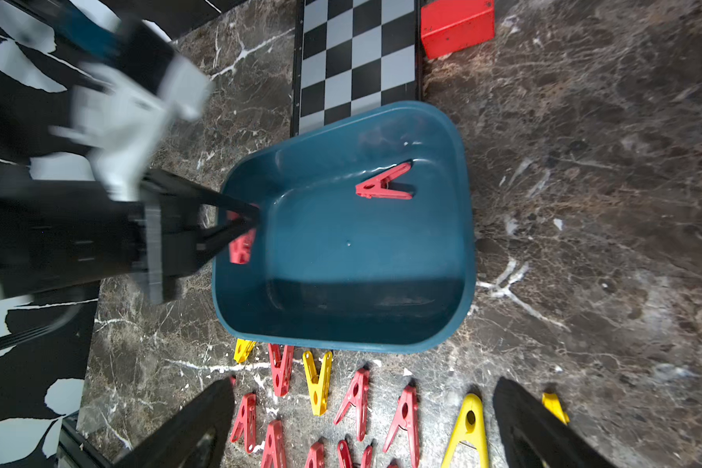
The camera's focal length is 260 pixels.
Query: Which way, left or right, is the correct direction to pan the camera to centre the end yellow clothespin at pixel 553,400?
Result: right
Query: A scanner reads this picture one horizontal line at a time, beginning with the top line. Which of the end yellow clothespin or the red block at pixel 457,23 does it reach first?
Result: the red block
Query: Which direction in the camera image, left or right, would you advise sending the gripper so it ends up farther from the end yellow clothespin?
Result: left
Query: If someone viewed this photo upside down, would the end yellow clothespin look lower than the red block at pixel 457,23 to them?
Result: no
